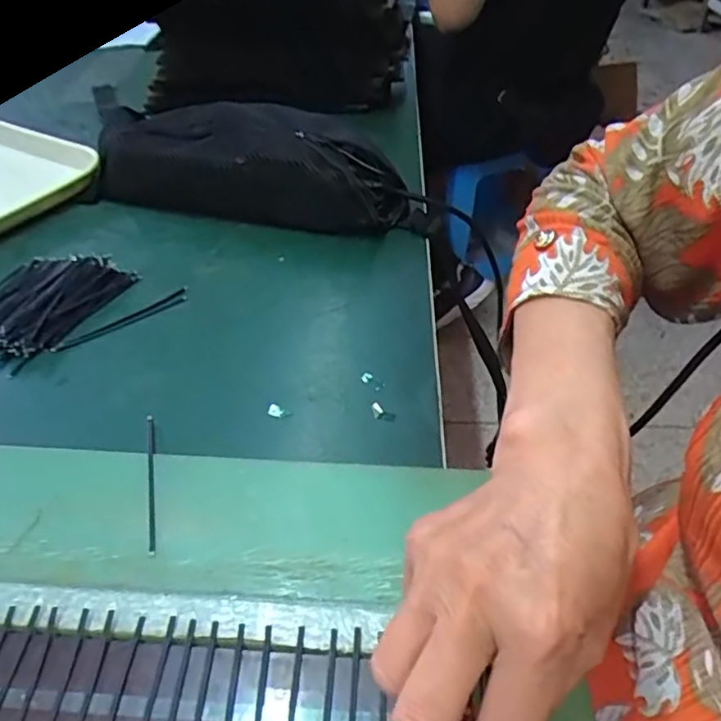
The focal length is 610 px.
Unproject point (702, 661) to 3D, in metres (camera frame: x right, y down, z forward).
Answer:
(0.154, 0.136, 0.274)

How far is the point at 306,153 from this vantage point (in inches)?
18.75

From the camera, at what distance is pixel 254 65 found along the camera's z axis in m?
0.593

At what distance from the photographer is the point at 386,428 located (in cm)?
36.0

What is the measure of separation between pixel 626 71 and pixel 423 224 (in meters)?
1.365

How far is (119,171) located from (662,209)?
42.1cm

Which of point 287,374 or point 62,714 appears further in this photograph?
point 287,374

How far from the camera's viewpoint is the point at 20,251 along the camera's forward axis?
0.478 meters

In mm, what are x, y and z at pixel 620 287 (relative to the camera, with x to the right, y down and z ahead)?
(135, -38, 315)

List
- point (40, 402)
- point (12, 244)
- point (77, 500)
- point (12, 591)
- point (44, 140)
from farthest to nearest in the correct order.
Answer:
1. point (44, 140)
2. point (12, 244)
3. point (40, 402)
4. point (77, 500)
5. point (12, 591)

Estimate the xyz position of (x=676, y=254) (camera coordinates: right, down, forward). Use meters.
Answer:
(0.170, -0.057, 0.326)

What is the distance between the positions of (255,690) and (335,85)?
0.574 m

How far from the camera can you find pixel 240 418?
1.179 feet

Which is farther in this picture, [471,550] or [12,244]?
[12,244]

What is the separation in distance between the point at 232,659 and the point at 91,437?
0.153 m

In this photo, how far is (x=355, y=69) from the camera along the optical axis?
63.4 centimetres

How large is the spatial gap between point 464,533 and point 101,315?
0.317 m

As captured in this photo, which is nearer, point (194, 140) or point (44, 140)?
point (194, 140)

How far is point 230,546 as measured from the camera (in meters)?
0.296

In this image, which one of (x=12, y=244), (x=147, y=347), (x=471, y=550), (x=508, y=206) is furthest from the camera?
(x=508, y=206)

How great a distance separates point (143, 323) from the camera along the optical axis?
0.422 metres

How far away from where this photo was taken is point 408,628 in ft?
0.689

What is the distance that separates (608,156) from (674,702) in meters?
0.278
